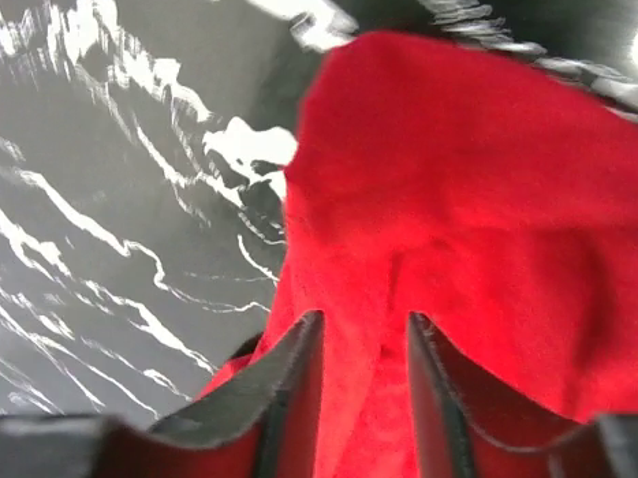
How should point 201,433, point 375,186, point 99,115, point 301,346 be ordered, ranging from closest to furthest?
1. point 201,433
2. point 301,346
3. point 375,186
4. point 99,115

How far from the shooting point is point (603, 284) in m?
0.16

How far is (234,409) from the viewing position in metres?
0.08

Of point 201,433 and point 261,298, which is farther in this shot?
point 261,298

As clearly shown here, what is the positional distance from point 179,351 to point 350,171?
0.514 feet

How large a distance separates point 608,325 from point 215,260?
159mm

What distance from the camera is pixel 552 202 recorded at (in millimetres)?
159

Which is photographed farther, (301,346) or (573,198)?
(573,198)

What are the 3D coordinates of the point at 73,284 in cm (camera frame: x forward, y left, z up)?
(29.3, 12.9, -2.4)

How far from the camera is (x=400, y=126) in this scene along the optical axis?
6.59 inches

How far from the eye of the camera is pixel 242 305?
0.24m

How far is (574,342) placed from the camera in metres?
0.17

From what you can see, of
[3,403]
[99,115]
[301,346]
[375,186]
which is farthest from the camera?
[3,403]

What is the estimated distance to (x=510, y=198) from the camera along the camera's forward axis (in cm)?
16.4

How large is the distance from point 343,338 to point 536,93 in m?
0.11

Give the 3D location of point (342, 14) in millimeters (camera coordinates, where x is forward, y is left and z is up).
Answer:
(166, -7, 69)

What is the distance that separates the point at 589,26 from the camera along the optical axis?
0.14 metres

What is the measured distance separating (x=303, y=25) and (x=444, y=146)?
5.9 centimetres

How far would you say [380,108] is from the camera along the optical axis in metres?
0.17

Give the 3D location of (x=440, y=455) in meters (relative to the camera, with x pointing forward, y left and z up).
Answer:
(0.080, -0.019, -0.033)

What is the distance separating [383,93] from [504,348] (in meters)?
0.10

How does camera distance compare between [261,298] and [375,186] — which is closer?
[375,186]

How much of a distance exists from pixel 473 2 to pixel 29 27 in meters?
0.17
